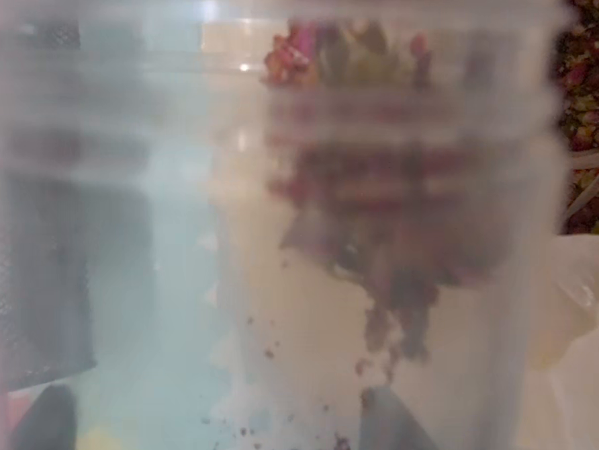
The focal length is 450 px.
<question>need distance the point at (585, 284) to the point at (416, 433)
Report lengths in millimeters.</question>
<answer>70</answer>
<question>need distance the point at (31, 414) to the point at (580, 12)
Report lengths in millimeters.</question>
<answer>372</answer>
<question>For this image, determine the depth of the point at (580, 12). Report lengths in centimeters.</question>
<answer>32.1</answer>
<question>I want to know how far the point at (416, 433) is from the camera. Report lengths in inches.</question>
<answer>4.1</answer>
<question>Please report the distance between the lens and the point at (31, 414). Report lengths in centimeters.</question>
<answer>11.9</answer>
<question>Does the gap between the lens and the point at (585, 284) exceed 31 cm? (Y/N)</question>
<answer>N</answer>
